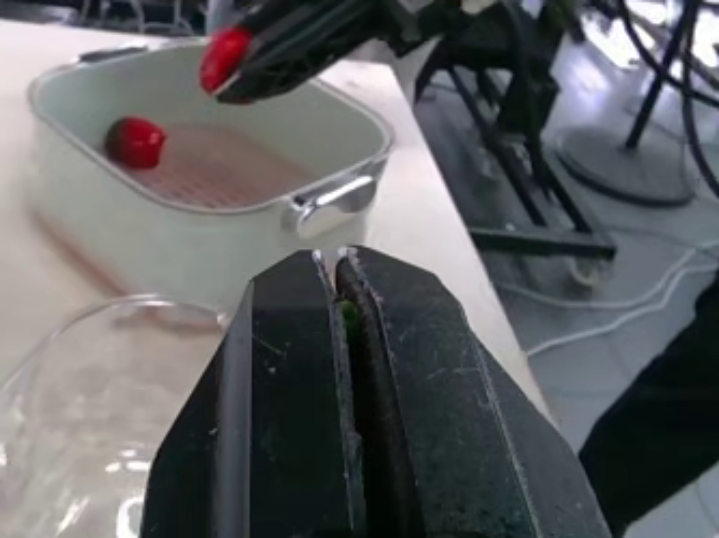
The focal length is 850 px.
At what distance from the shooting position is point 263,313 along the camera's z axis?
2.98 inches

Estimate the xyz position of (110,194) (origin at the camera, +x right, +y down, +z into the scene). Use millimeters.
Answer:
(-103, -31, 341)

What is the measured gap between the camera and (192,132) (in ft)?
1.59

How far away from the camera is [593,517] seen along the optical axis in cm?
6.4

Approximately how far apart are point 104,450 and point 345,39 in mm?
179

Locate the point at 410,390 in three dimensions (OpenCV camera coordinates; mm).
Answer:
(4, 9, 68)

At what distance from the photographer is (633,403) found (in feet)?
3.25

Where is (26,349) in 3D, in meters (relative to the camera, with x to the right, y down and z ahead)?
(-0.142, 0.035, 0.350)

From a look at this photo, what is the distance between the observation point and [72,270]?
39.6 cm

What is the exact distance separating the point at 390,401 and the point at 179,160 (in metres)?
0.41

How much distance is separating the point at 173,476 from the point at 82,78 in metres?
0.40

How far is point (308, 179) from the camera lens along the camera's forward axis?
18.60 inches

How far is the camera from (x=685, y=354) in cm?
94.1

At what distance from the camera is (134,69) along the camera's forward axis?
45.4 cm

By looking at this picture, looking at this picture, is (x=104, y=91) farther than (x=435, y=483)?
Yes

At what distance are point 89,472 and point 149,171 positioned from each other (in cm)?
18.7

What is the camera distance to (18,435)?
1.019 feet

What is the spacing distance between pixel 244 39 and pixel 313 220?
0.08m

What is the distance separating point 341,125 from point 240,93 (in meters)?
0.12
